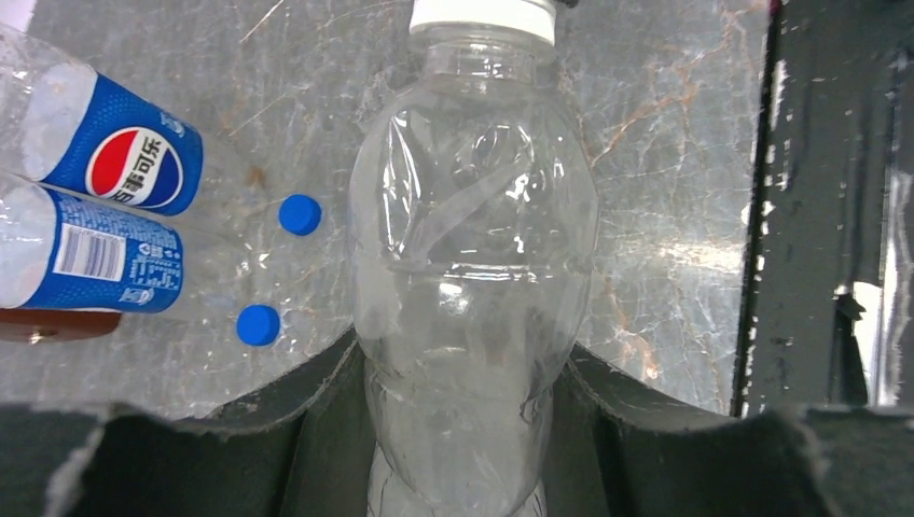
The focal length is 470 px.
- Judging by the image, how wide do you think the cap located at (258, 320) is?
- 3.2cm
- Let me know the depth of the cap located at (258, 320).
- 33.7cm
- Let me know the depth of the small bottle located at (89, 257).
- 24.0cm
